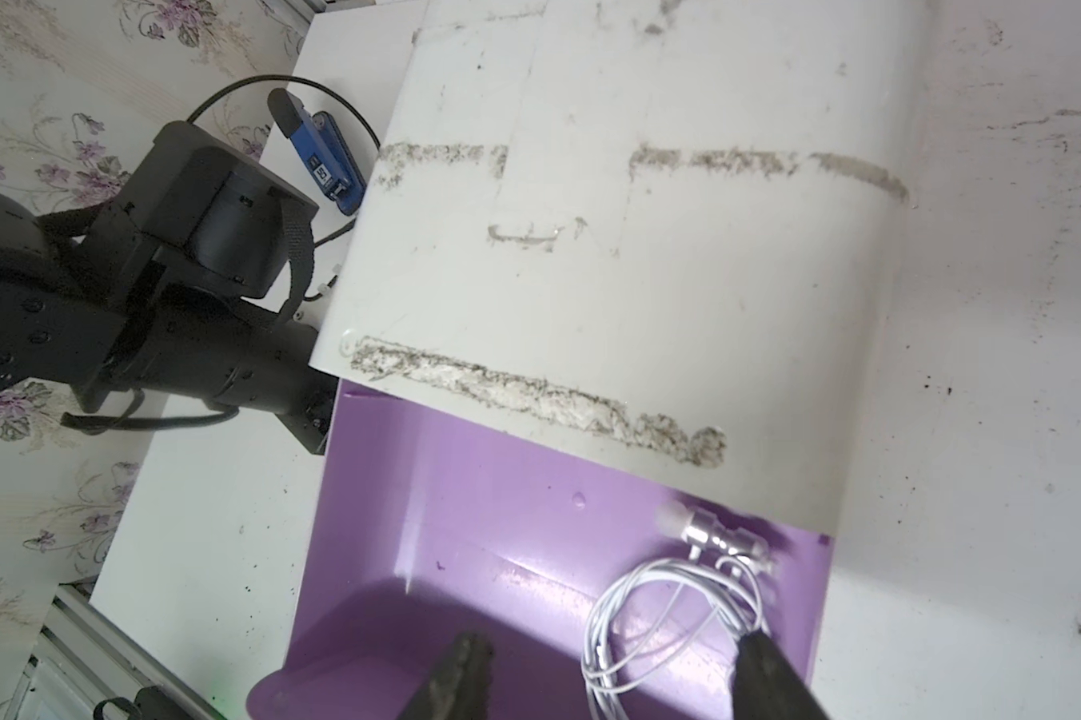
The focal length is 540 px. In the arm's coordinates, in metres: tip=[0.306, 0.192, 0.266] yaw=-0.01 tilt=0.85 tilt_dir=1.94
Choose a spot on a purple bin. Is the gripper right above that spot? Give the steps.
Purple bin: at (475, 531)
Where the gripper would land: (719, 602)
Offset right in the image ≈ -0.111 m
Offset up in the image ≈ 0.022 m
Image right, in the arm's axes = (cos(yaw), sin(yaw)) = (cos(-0.01), sin(-0.01)) = (1.000, -0.010)
Image up, in the arm's axes = (-sin(yaw), cos(yaw)) = (0.010, 1.000)
Move = offset right * image right + offset up * image up = -0.111 * (1.000, -0.010) + 0.022 * (0.010, 1.000) = (-0.111, 0.023) m
Target = tip + move = (0.306, 0.192) + (-0.111, 0.023) = (0.195, 0.215) m
Distance to move = sqrt((-0.111)^2 + 0.023^2) = 0.113 m
Lined up (within 0.02 m)? 0.113 >= 0.02, so no
